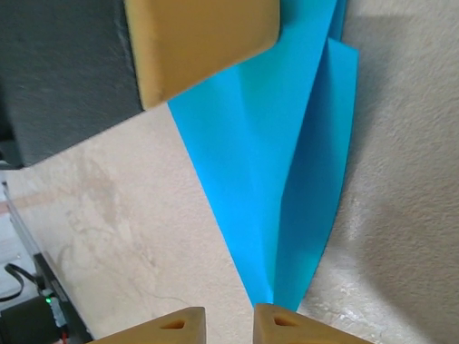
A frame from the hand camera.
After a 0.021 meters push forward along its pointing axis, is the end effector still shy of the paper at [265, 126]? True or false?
true

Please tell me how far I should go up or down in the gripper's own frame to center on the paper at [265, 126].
0.042 meters up

